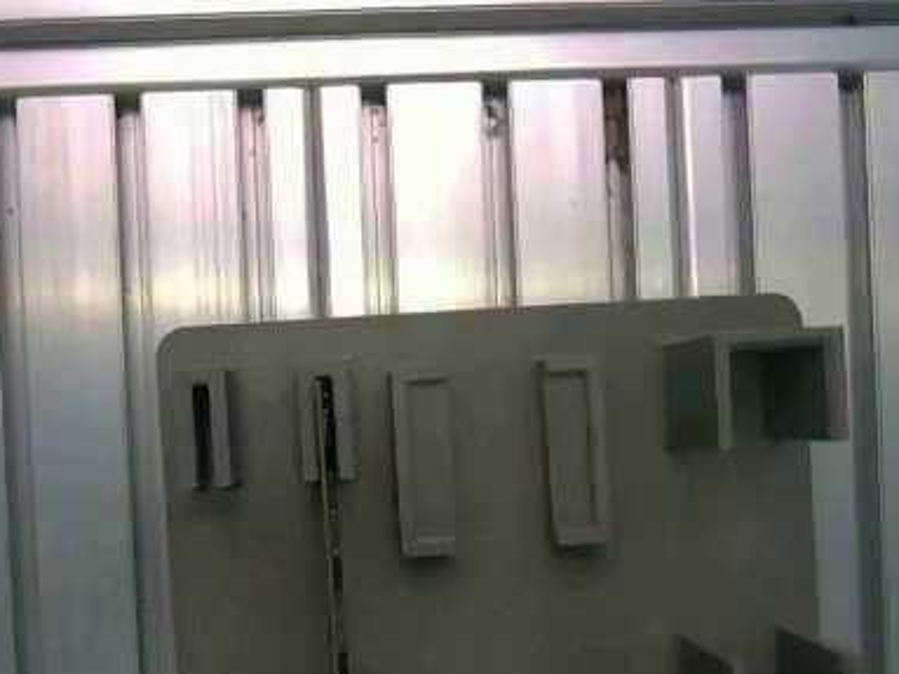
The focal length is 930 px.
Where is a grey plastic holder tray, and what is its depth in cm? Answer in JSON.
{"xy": [578, 538], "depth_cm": 28.5}
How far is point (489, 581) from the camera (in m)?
0.29
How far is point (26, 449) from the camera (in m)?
0.30
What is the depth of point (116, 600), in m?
0.30
